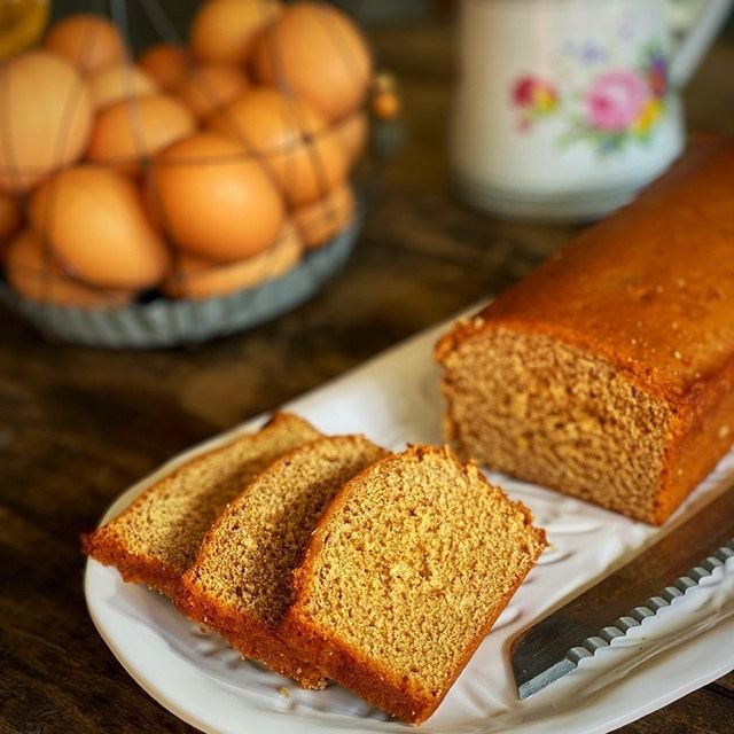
Find how much deeper the egg shell at <99, 228> is than the slice of bread at <407, 579> in this image.
a. 0.8 in b. 2.6 in c. 1.5 in d. 4.5 in
-> d
Find the depth of the point at <471, 398>.
a. 10.1 in b. 21.8 in c. 47.3 in d. 102.4 in
-> b
depth from camera for the point at <119, 360>
a. 41.9 in b. 15.4 in c. 69.1 in d. 25.4 in
-> d
Along the viewing direction, how far away is the point at <555, 99>?
a. 13.7 in b. 51.0 in c. 26.5 in
-> c
